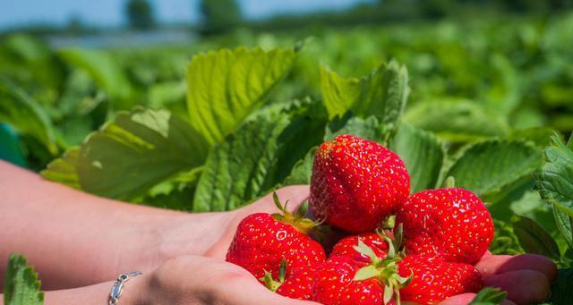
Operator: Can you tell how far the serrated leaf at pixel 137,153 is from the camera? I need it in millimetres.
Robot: 574
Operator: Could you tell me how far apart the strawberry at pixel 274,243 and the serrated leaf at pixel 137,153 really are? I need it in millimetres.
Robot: 144
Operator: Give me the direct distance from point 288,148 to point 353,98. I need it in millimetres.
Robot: 41
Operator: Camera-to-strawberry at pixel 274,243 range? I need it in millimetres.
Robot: 455
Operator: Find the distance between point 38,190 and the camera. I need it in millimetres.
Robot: 595
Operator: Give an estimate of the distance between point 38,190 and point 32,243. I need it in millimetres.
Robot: 36
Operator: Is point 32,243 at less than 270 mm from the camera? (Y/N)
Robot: N
